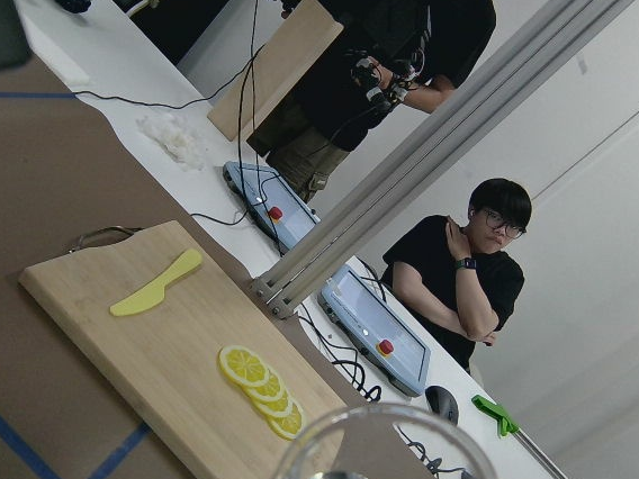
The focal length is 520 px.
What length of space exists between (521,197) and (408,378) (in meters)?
0.88

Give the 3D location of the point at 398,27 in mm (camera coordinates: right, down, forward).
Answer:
(178, -476, 1166)

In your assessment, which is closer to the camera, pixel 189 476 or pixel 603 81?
pixel 189 476

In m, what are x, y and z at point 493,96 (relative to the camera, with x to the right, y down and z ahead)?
(0.194, -0.160, 0.576)

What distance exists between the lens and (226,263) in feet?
2.31

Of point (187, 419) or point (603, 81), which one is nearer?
point (187, 419)

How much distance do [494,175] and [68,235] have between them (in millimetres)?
2198

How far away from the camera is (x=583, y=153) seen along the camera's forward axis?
2.31 meters

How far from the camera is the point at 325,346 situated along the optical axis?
0.96m

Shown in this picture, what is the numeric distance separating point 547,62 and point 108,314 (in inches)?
20.30

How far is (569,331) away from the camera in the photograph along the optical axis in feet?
8.30

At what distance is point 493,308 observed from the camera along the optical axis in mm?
1704

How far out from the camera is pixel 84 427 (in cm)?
41.0

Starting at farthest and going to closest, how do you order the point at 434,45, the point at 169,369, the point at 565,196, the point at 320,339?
the point at 565,196 → the point at 434,45 → the point at 320,339 → the point at 169,369

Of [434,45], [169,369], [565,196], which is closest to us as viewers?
[169,369]

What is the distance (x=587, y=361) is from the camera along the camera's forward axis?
254.1 cm

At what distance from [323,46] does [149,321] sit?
37.43 inches

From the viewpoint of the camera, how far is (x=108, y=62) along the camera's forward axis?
45.34 inches

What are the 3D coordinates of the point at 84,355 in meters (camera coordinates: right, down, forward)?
(-0.203, 0.101, 0.455)

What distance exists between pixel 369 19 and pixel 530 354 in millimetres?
2035

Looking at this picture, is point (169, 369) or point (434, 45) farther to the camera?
point (434, 45)

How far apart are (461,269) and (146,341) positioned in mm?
1338

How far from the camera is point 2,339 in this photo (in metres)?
0.41
